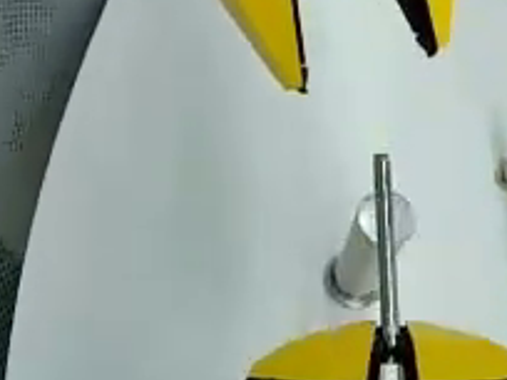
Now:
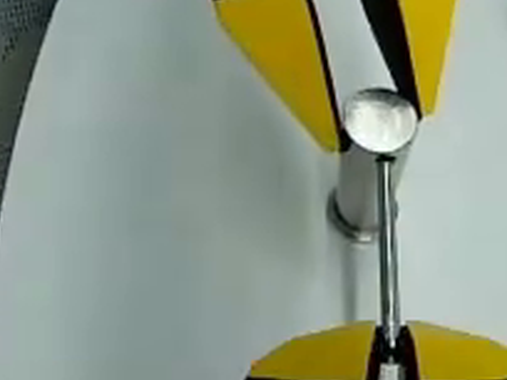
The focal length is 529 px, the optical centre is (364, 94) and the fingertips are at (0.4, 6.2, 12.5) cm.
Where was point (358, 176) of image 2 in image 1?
[357, 251]
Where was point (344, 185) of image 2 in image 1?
[343, 255]
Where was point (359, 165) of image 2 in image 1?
[358, 243]
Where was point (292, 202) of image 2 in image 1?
[293, 263]
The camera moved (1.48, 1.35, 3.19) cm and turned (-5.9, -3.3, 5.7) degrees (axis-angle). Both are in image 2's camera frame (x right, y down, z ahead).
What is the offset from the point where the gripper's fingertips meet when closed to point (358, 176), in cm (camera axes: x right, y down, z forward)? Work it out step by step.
In image 1: (357, 251)
Lens distortion: small
Without the rotation = (357, 251) rotated by (5.9, 3.3, -5.7) degrees = (400, 192)
Parallax in x = 400 - 358 = 42 px
Pixels from centre = 400 - 364 = 36 px
Depth = (focal length * move right - pixels from centre * move ahead) / parallax = (529 * 1.48 - 36 * 3.19) / 42 = (782.92 - 114.84) / 42 = 668.08 / 42 = 15.9 cm
Right of the camera = (x - centre x) * depth / focal length = (358 - 364) * 15.9 / 529 = -0.2 cm
Down from the camera = (y - centre y) * depth / focal length = (176 - 94) * 15.9 / 529 = 2.5 cm
From the fingertips = (right, down, depth) - fingertips = (-0.2, 2.5, 15.9) - (0.4, 6.2, 12.5) = (-0.6, -3.7, 3.4) cm
Between the fingers? no
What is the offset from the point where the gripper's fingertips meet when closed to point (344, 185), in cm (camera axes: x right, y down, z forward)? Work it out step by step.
In image 1: (343, 255)
Lens distortion: small
Without the rotation = (343, 255) rotated by (5.9, 3.3, -5.7) degrees = (387, 197)
Parallax in x = 387 - 344 = 43 px
Pixels from centre = 387 - 364 = 23 px
Depth = (focal length * move right - pixels from centre * move ahead) / parallax = (529 * 1.48 - 23 * 3.19) / 43 = (782.92 - 73.37) / 43 = 709.55 / 43 = 16.5 cm
Right of the camera = (x - centre x) * depth / focal length = (344 - 364) * 16.5 / 529 = -0.6 cm
Down from the camera = (y - centre y) * depth / focal length = (185 - 94) * 16.5 / 529 = 2.8 cm
From the fingertips = (right, down, depth) - fingertips = (-0.6, 2.8, 16.5) - (0.4, 6.2, 12.5) = (-1.0, -3.4, 4.0) cm
Between the fingers? no
